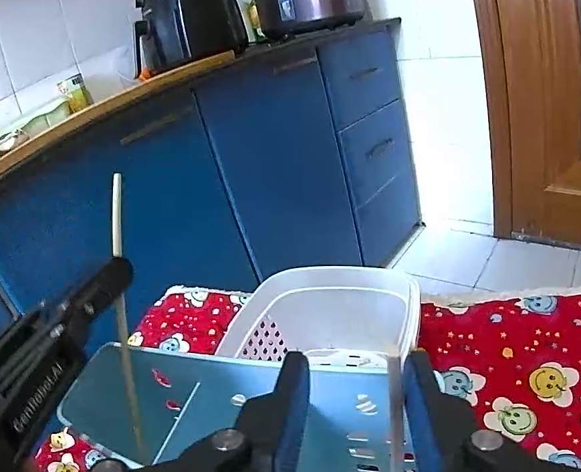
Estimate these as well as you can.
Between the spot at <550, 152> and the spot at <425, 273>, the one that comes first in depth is the spot at <550, 152>.
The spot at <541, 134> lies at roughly 1.05 meters from the camera.
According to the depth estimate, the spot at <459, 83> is 1.15 meters from the camera.
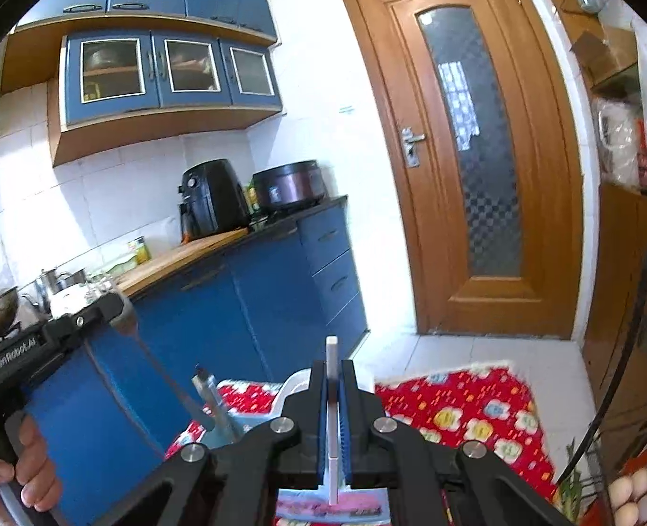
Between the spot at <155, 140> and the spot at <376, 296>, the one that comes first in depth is the spot at <155, 140>.
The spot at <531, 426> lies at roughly 0.27 meters from the camera.
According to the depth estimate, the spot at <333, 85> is 1.24 meters from the camera.
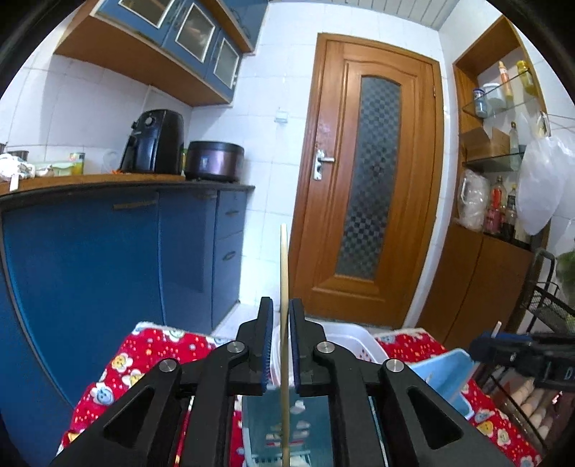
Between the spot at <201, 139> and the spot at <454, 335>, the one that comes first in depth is the spot at <454, 335>.
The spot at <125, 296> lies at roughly 0.47 meters from the camera.
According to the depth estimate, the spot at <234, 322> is 1.28 meters from the camera.
